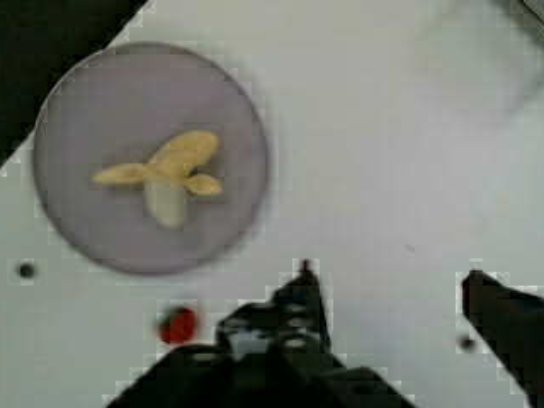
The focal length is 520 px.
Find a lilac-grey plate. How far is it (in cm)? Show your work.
Location: (94, 109)
Opposite edges: (33, 158), (267, 158)
Size in pixels = 267 − 33 = 234 px
True size ≈ 23.6 cm
Distance = focal length × true size / size in pixels = 520 × 23.6 / 234 = 52.4 cm
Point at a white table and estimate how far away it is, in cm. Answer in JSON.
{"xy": [402, 153], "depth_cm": 55.5}
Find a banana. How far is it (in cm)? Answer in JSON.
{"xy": [167, 174], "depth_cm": 52.6}
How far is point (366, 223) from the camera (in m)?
0.555
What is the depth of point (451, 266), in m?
0.552
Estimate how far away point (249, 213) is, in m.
0.548
